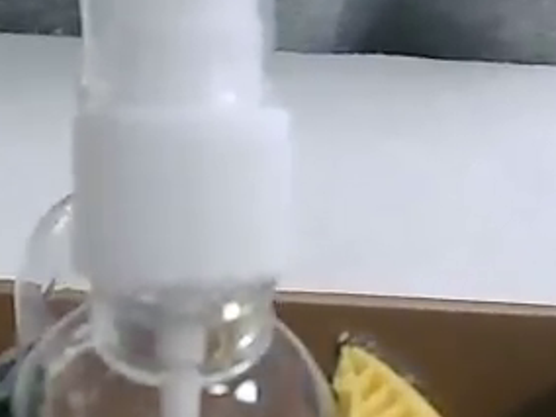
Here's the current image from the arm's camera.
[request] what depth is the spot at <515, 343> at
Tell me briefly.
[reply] The spot at <515, 343> is at a depth of 9.2 inches.
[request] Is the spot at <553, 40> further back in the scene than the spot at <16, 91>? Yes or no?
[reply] yes
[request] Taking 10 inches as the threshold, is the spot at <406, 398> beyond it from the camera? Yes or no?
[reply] no
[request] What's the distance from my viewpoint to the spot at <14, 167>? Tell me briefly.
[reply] The spot at <14, 167> lies at roughly 13.0 inches from the camera.
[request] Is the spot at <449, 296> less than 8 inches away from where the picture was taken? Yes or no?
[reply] no
